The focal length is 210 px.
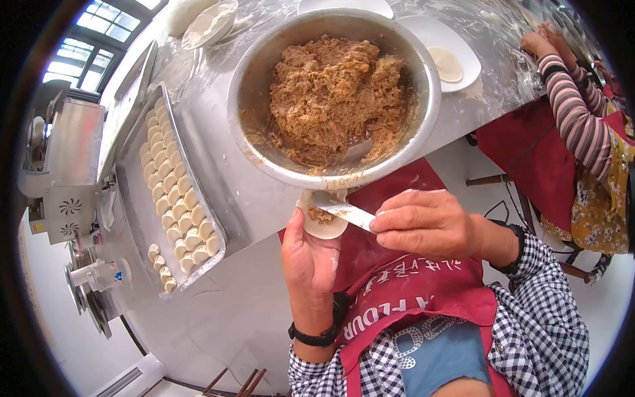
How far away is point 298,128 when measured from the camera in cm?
26.0

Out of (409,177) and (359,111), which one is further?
(409,177)

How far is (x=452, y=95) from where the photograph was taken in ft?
0.859

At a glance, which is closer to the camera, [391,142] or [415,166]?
[391,142]

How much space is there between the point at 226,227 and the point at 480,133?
786 millimetres

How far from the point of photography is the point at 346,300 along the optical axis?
0.287 meters

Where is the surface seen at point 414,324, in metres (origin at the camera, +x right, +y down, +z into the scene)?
(0.120, 0.158, 0.202)

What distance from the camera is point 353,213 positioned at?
22.4 cm

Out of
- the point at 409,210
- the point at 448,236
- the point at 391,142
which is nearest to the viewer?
the point at 448,236

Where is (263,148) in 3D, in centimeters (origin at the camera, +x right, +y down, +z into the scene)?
(-7.3, -6.7, 26.3)

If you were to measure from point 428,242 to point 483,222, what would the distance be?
10.6cm

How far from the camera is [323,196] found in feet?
0.835

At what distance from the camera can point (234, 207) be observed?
0.353 m

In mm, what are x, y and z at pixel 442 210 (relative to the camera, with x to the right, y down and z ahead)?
(111, 10, 158)

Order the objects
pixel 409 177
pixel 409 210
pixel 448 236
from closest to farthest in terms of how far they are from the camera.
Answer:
1. pixel 448 236
2. pixel 409 210
3. pixel 409 177

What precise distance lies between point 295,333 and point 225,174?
0.293 meters

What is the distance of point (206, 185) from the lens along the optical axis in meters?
0.369

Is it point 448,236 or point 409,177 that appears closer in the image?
point 448,236

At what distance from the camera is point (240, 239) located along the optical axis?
0.353m

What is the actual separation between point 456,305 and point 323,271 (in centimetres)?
15.7

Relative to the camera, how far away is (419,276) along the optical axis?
258 millimetres

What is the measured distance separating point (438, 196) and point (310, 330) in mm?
222

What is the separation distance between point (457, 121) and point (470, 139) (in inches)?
24.86
